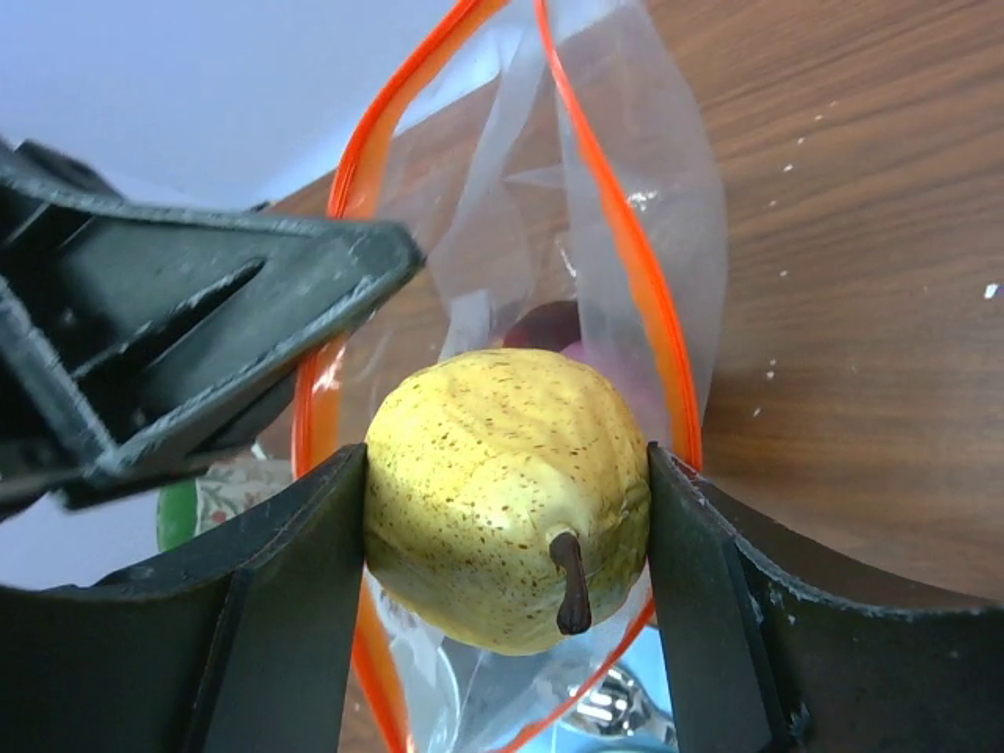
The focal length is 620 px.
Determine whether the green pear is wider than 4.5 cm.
yep

